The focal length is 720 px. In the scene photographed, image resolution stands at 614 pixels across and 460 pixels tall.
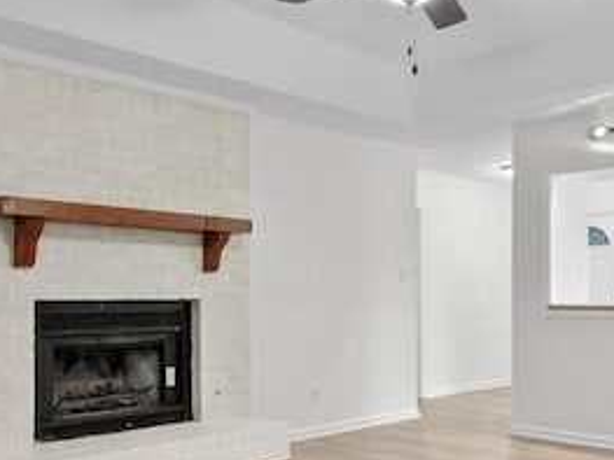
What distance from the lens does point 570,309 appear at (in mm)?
5324

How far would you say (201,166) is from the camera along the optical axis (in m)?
5.26

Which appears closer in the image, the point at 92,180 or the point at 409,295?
the point at 92,180

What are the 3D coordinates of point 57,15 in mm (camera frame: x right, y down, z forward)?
(-1295, -1120, 4134)

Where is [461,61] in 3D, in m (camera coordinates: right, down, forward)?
(1.20, -1.28, 5.54)

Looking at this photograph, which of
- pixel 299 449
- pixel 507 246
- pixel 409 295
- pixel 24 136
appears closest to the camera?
pixel 24 136

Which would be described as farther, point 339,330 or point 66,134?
point 339,330

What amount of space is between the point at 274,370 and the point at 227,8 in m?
2.64

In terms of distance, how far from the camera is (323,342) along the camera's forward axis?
594 cm

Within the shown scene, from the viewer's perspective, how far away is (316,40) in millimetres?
5228

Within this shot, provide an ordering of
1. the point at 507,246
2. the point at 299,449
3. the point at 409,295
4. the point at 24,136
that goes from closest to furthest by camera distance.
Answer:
the point at 24,136, the point at 299,449, the point at 409,295, the point at 507,246

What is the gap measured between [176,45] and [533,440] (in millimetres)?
3829

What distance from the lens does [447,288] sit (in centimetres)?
819

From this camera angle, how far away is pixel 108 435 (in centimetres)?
462

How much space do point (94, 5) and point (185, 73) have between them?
71 cm

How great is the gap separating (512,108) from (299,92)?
158cm

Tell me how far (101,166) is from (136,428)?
171cm

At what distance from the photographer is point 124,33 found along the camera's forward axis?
14.4ft

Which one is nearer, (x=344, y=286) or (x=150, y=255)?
(x=150, y=255)

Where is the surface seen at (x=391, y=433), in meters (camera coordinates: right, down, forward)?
(0.71, 1.70, 5.82)

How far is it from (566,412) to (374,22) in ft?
10.5

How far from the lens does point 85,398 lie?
15.5 ft

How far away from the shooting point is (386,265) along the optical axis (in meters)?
6.48
